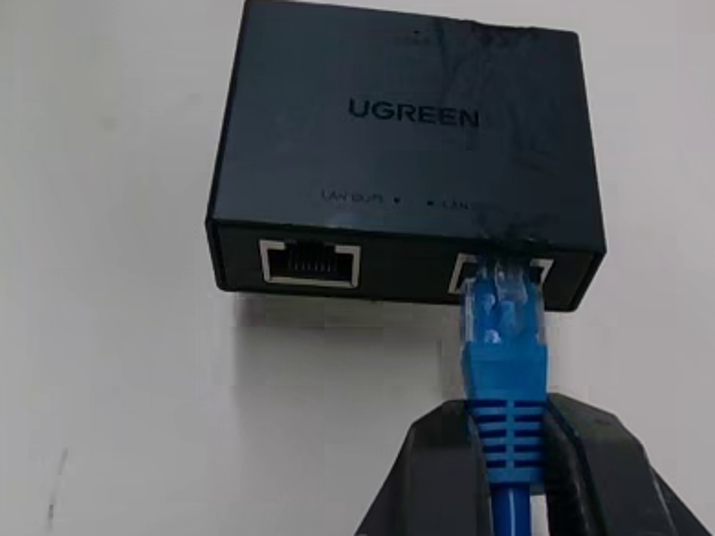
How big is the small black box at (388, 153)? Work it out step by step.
True span ≈ 5.4 cm
Opposite edges: (218, 143), (595, 167)
Apparent span = sqrt((595 - 218)^2 + (167 - 143)^2) = 378 px
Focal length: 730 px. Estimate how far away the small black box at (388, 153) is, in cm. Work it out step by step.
Distance = focal length * true span / apparent span = 730 * 5.4 / 378 = 10.4 cm
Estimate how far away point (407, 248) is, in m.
0.099
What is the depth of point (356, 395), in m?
0.125
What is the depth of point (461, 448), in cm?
8.1
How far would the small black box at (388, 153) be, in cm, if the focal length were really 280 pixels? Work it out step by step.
Distance = focal length * true span / apparent span = 280 * 5.4 / 378 = 4.0 cm
